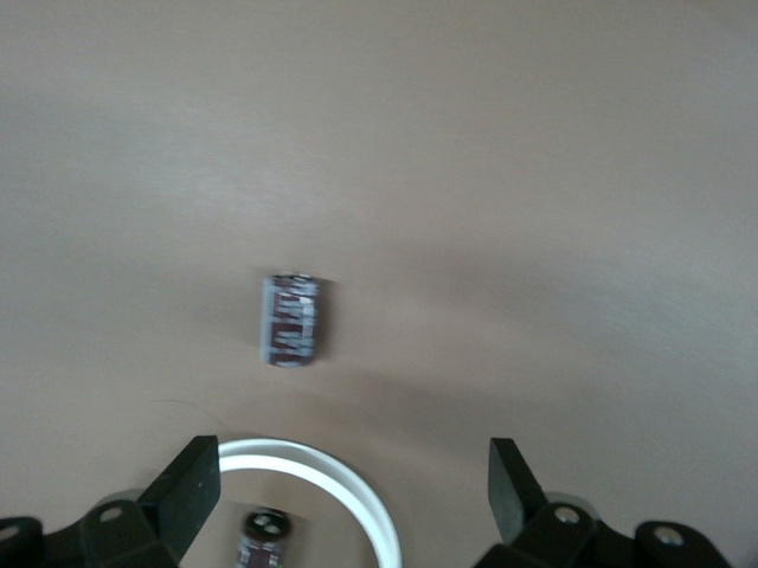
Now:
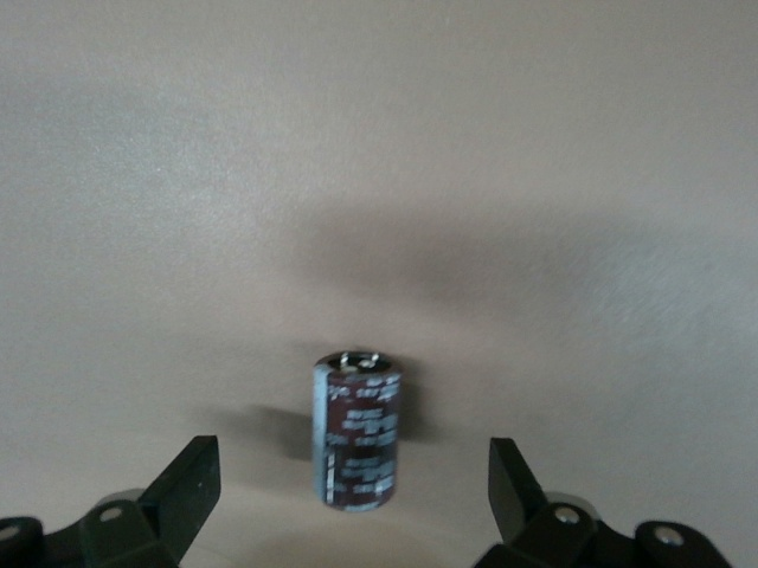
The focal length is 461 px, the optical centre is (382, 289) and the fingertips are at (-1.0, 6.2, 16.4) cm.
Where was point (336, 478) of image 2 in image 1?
[273, 344]
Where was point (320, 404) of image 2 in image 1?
[266, 297]
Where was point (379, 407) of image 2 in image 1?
[303, 297]
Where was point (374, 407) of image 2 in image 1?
[300, 297]
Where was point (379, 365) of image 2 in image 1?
[308, 280]
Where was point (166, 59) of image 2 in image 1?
[163, 87]
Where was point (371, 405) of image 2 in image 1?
[298, 296]
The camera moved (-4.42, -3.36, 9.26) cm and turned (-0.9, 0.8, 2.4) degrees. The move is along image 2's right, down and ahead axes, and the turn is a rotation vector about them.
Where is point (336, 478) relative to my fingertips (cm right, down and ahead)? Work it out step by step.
In image 1: (273, 344)
Lens distortion: small
Corrected for the turn = (273, 344) rotated by (0.9, -0.8, -2.4) degrees = (269, 341)
Parallax in y = 341 - 478 = -137 px
Pixels from centre = 341 - 289 = 52 px
Depth = (focal length * move down - pixels from centre * move ahead) / parallax = (461 * (-3.36) - 52 * 9.26) / (-137) = (-1548.96 - 481.52) / (-137) = -2030.48 / (-137) = 14.8 cm
Right of the camera = (x - centre x) * depth / focal length = (336 - 382) * 14.8 / 461 = -1.5 cm
Down from the camera = (y - centre y) * depth / focal length = (478 - 289) * 14.8 / 461 = 6.1 cm
Offset = (right, down, depth) - fingertips = (-1.5, 6.1, 14.8) - (-1.0, 6.2, 16.4) = (-0.5, -0.1, -1.6) cm
Would closing now pinch that exact spot? yes
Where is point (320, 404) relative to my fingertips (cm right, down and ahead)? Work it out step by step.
In image 1: (266, 297)
Lens distortion: small
Corrected for the turn = (266, 297) rotated by (0.9, -0.8, -2.4) degrees = (259, 295)
Parallax in y = 295 - 404 = -109 px
Pixels from centre = 295 - 289 = 6 px
Depth = (focal length * move down - pixels from centre * move ahead) / parallax = (461 * (-3.36) - 6 * 9.26) / (-109) = (-1548.96 - 55.56) / (-109) = -1604.52 / (-109) = 14.7 cm
Right of the camera = (x - centre x) * depth / focal length = (320 - 382) * 14.7 / 461 = -2.0 cm
Down from the camera = (y - centre y) * depth / focal length = (404 - 289) * 14.7 / 461 = 3.7 cm
Offset = (right, down, depth) - fingertips = (-2.0, 3.7, 14.7) - (-1.0, 6.2, 16.4) = (-1.0, -2.5, -1.7) cm
Would closing now pinch that exact spot? no
